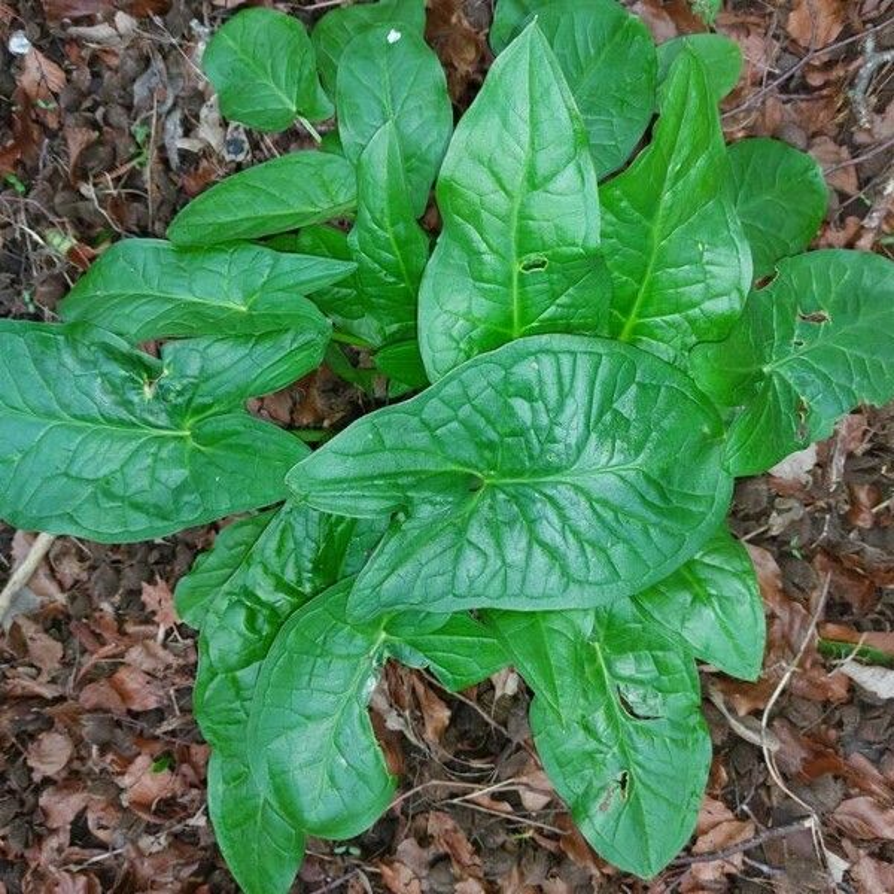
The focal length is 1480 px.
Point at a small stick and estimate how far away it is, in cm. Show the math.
Pixel: (747, 844)
Opposite edges: (674, 864), (812, 821)
Size in pixels = sqrt((812 - 674)**2 + (864 - 821)**2) = 145 px
Physical size ~ 6.8 cm
Distance = focal length * physical size / size in pixels = 1480 * 6.8 / 145 = 69.4 cm
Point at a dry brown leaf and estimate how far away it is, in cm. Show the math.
Pixel: (453, 844)
Opposite edges: (432, 811), (477, 876)
Size in pixels = sqrt((477 - 432)**2 + (876 - 811)**2) = 79 px
Physical size ~ 3.8 cm
Distance = focal length * physical size / size in pixels = 1480 * 3.8 / 79 = 71.2 cm
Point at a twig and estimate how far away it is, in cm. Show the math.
Pixel: (766, 727)
Opposite edges: (826, 870), (829, 572)
Size in pixels = sqrt((829 - 826)**2 + (870 - 572)**2) = 298 px
Physical size ~ 13.9 cm
Distance = focal length * physical size / size in pixels = 1480 * 13.9 / 298 = 69.0 cm
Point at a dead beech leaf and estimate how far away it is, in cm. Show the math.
Pixel: (835, 160)
Opposite edges: (817, 137), (856, 194)
Size in pixels = sqrt((856 - 817)**2 + (194 - 137)**2) = 69 px
Physical size ~ 3.3 cm
Distance = focal length * physical size / size in pixels = 1480 * 3.3 / 69 = 70.8 cm
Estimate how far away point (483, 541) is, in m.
0.561
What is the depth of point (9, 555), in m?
0.742
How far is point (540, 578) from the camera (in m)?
0.559
